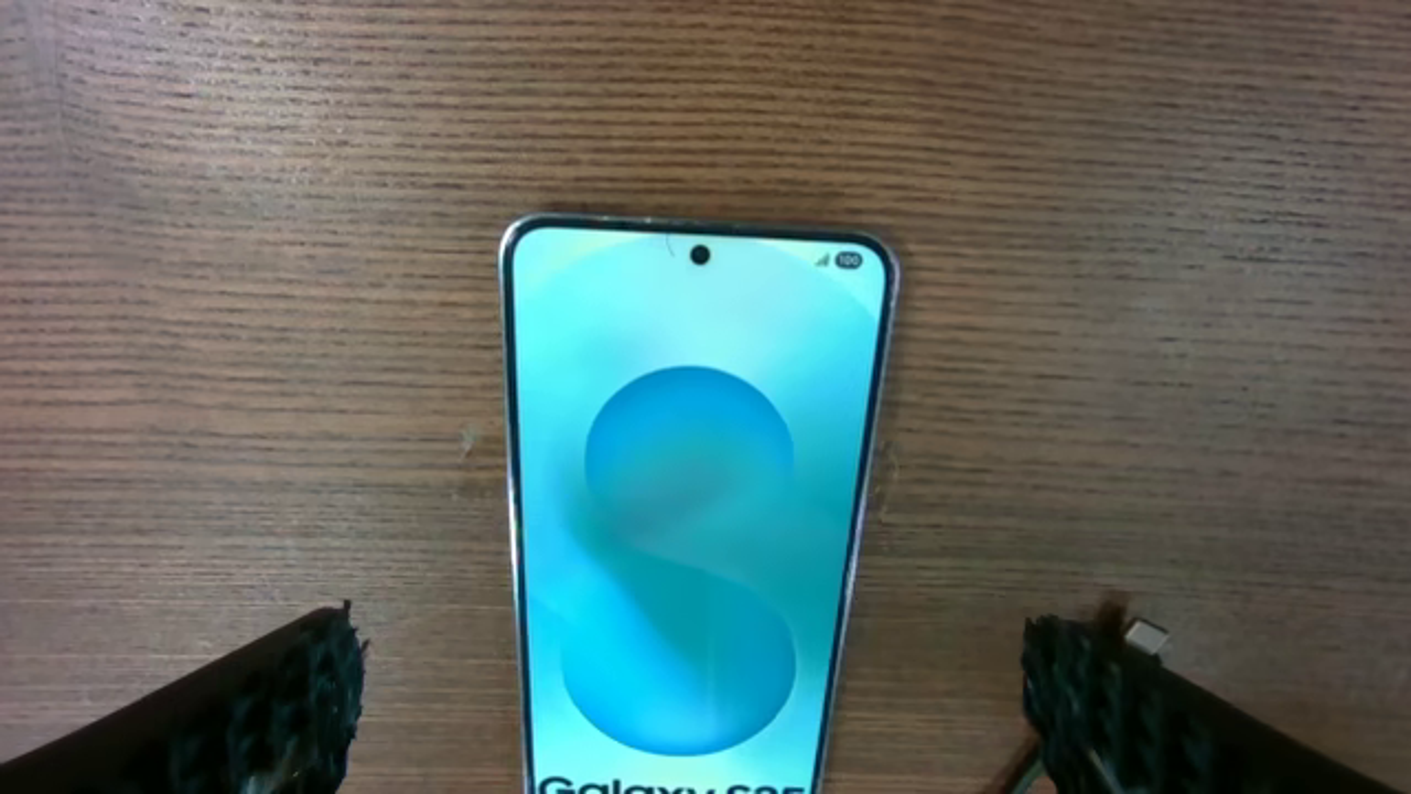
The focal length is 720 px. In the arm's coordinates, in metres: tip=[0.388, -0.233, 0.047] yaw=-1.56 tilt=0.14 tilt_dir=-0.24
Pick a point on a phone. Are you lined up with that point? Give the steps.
Phone: at (704, 486)
Going straight down, the gripper lands at: (693, 490)
Error right in the picture ≈ 0.002 m
Error up in the picture ≈ 0.001 m
Picture right, in the arm's axes = (cos(yaw), sin(yaw)) = (cos(-1.56), sin(-1.56)) = (0.011, -1.000)
Picture up, in the arm's axes = (-sin(yaw), cos(yaw)) = (1.000, 0.011)
Move = error right · picture right + error up · picture up = 0.002 · (0.011, -1.000) + 0.001 · (1.000, 0.011) = (0.001, -0.002) m
Target = tip + move = (0.388, -0.233) + (0.001, -0.002) = (0.389, -0.235) m
Length of the move = √(0.001² + (-0.002)²) = 0.002 m
Lined up (within 0.02 m)? 0.002 < 0.02, so yes
